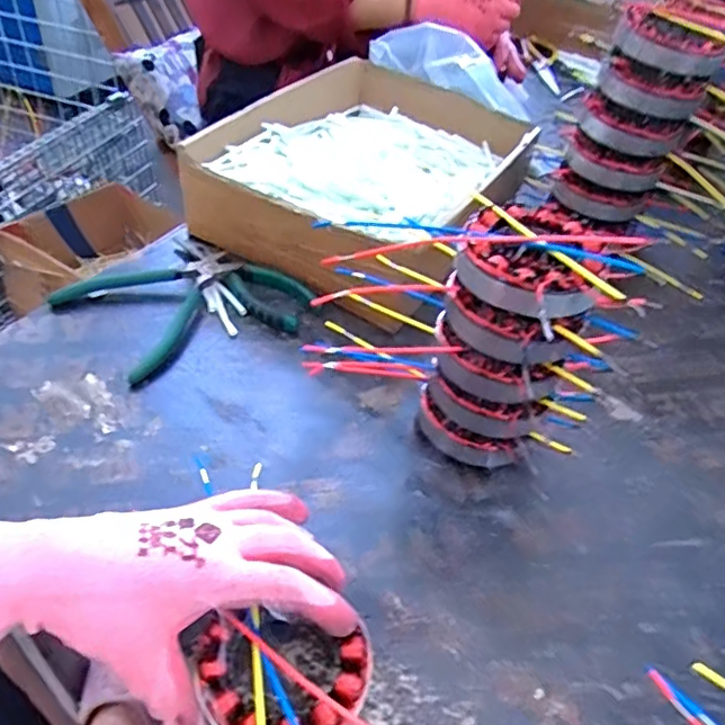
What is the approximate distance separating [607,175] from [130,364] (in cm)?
43.9

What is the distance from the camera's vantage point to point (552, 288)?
34.7 cm

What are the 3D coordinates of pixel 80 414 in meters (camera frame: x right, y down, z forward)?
(-0.197, 0.037, 0.444)

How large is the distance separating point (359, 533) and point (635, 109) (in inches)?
16.11

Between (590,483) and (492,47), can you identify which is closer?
(590,483)

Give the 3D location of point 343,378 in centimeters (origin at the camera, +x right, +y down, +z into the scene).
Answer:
(-1.5, 1.3, 50.2)

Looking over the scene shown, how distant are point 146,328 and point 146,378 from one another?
5.2 cm

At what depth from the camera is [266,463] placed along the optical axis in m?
0.435

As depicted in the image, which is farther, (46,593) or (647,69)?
(647,69)

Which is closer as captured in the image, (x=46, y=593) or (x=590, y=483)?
(x=46, y=593)

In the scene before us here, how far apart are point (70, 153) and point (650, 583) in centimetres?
116.7

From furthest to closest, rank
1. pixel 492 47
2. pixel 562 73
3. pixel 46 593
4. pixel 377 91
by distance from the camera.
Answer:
pixel 562 73 → pixel 492 47 → pixel 377 91 → pixel 46 593

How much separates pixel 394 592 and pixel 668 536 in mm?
196

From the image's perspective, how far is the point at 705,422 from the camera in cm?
52.2

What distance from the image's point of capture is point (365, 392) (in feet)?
1.632

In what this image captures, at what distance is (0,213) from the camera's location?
1092mm

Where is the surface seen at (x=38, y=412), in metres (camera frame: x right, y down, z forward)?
(-0.226, 0.035, 0.444)

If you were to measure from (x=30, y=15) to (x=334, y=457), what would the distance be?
4.197ft

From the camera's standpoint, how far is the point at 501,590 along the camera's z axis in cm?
39.2

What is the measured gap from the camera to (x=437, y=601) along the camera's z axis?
383 mm

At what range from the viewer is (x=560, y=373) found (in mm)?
398

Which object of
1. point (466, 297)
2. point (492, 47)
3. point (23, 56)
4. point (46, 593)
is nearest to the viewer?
point (46, 593)

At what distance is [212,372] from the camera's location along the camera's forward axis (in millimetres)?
492
